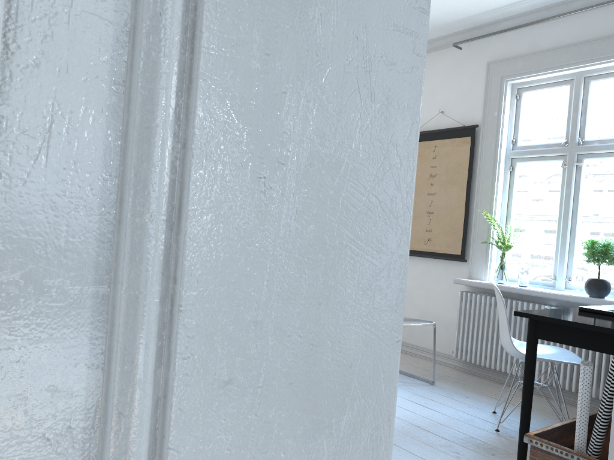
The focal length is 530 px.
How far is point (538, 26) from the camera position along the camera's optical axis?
4037mm

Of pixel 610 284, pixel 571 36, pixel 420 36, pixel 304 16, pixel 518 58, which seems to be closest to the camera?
pixel 304 16

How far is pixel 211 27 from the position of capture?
0.62 feet

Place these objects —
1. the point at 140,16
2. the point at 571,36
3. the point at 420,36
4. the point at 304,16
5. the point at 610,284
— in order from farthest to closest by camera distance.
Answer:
the point at 571,36 > the point at 610,284 > the point at 420,36 > the point at 304,16 > the point at 140,16

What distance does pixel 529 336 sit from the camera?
2330mm

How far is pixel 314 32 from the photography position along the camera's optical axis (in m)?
0.22

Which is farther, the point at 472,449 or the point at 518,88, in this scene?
the point at 518,88

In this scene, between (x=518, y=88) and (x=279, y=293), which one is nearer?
(x=279, y=293)

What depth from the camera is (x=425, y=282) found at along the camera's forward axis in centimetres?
475

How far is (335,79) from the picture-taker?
0.23m

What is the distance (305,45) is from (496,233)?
4320 mm

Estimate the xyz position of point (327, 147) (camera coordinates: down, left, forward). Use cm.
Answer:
(-4, -1, 23)

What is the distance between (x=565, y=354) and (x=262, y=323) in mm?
3363

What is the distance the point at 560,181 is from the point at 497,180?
458 mm

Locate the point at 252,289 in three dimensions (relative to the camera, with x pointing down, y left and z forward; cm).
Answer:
(2, 2, 21)

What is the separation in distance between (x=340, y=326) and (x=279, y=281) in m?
0.04

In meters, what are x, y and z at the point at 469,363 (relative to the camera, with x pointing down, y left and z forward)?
(1.01, -1.32, 4.32)

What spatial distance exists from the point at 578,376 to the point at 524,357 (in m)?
0.90

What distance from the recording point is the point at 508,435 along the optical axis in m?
2.94

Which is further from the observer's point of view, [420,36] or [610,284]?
[610,284]

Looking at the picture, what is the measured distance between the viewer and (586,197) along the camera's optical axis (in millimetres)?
3812

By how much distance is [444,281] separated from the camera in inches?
181

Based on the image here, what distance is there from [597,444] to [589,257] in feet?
6.20
